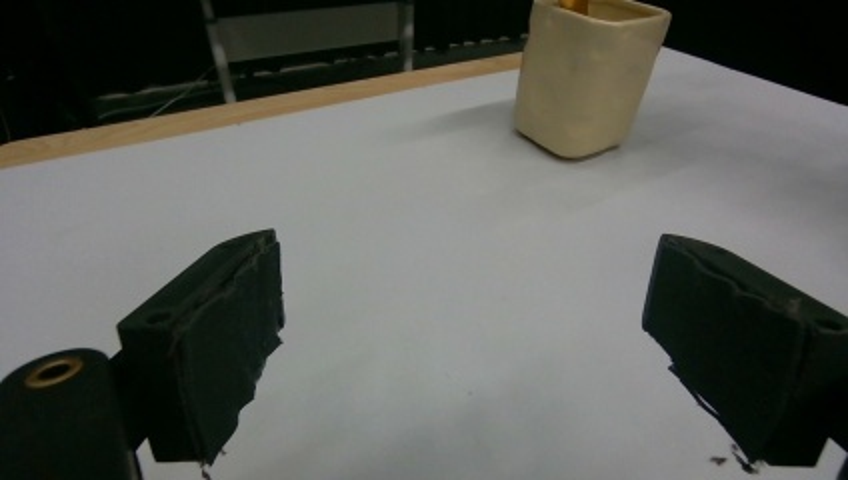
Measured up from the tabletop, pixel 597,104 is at 5.4 centimeters.
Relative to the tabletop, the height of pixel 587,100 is 5.6 centimeters.
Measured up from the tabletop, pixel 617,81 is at 7.0 centimeters.
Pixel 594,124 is 3.6 centimeters above the tabletop.
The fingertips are 10.5 centimeters off the tabletop.
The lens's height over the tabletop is 18.4 centimeters.
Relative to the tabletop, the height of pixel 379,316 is 0.0 centimeters.
